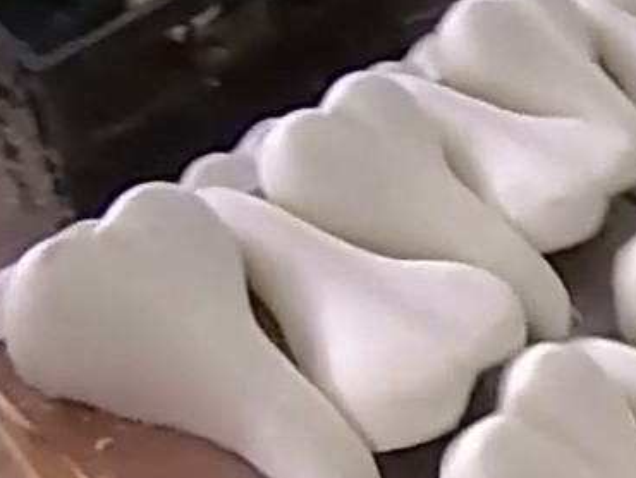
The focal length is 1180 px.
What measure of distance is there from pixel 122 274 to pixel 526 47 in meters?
0.468

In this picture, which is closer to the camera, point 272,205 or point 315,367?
point 315,367

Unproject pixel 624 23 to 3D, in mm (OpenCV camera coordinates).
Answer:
(283, -199, 1062)

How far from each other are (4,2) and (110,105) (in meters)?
0.192

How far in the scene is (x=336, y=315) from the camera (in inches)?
29.96

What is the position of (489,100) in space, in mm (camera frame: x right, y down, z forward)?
(149, -120, 1015)

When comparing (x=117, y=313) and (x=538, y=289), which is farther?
(x=538, y=289)

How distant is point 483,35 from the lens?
3.392 feet

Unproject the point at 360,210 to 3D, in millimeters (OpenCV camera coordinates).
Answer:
(31, -21, 857)

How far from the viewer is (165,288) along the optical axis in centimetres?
73.1

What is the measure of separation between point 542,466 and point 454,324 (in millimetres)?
104

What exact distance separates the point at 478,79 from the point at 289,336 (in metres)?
0.362

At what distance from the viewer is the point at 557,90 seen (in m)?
1.008

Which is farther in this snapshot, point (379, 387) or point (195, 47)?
point (195, 47)

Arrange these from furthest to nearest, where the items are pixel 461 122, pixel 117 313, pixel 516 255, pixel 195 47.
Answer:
pixel 195 47, pixel 461 122, pixel 516 255, pixel 117 313

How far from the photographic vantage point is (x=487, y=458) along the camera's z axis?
0.722 m

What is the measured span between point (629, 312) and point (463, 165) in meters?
0.172

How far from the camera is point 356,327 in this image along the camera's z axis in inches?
29.66

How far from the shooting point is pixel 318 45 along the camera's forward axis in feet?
5.566

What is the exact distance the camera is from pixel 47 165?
153.5 cm

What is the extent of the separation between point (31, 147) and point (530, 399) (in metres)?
0.982

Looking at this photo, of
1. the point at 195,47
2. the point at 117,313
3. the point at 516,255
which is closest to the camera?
the point at 117,313

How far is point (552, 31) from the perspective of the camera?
1045mm
